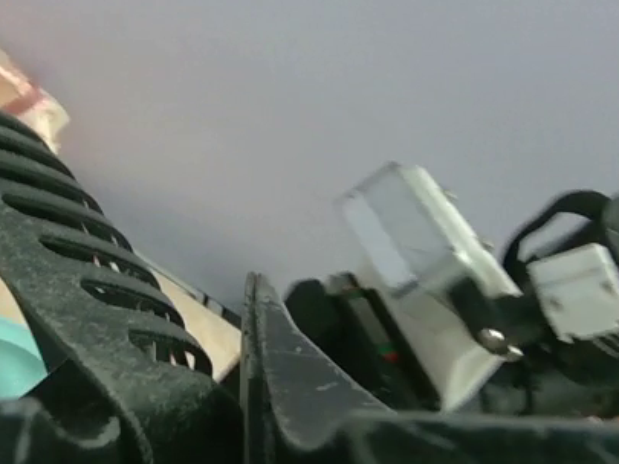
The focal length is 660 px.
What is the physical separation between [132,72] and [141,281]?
2.173 feet

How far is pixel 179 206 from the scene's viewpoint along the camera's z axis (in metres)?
0.830

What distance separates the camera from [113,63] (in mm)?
723

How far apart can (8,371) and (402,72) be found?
0.504 meters

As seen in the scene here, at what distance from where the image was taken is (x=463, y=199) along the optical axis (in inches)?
32.17

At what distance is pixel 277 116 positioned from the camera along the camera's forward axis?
76.1 cm

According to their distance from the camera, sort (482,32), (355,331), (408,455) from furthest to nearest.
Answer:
(482,32)
(355,331)
(408,455)

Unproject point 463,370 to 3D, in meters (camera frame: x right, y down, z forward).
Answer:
(0.048, 0.044, 0.225)

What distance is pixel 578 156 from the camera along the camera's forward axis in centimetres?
78.7

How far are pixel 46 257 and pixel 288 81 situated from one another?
2.168 ft

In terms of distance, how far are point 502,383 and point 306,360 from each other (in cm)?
18.6

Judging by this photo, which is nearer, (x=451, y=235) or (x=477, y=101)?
(x=451, y=235)

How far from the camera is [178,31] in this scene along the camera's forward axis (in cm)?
70.4

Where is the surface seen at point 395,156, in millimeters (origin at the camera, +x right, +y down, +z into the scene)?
(95, -88, 787)

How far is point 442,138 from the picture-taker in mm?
775

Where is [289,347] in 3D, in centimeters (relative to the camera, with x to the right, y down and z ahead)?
(-0.3, 1.7, 10.0)

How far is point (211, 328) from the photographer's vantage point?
2.620 ft

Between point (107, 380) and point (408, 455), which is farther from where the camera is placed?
point (107, 380)

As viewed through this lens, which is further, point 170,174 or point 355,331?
point 170,174

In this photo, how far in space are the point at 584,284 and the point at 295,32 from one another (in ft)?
1.779

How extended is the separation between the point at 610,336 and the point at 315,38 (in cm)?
54.0

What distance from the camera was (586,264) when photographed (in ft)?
0.740

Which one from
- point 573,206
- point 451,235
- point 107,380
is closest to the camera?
point 107,380
